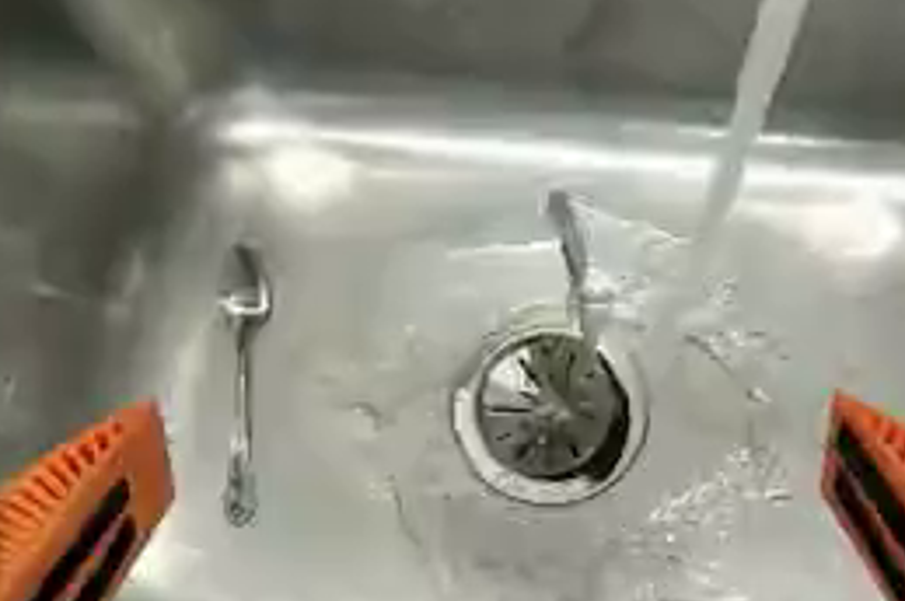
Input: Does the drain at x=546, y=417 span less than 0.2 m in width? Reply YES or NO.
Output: YES
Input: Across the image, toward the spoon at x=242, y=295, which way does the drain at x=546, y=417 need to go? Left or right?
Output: left
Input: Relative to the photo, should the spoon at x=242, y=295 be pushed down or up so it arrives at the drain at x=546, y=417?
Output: down
